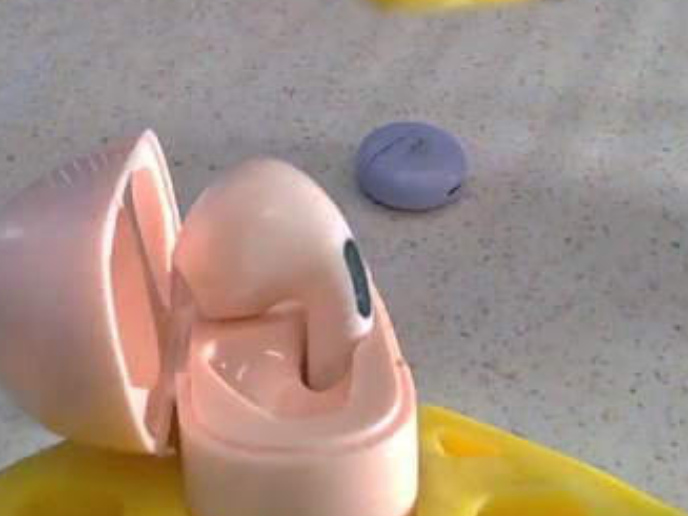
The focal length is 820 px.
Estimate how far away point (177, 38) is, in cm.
49.7
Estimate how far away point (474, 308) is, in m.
0.319
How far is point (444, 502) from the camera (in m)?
0.066
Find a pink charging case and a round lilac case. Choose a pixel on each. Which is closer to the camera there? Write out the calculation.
Pink charging case: at (295, 470), depth: about 5.9 cm
Round lilac case: at (409, 167), depth: about 36.0 cm
Comparison: 5.9 < 36.0
Closer to the camera: pink charging case
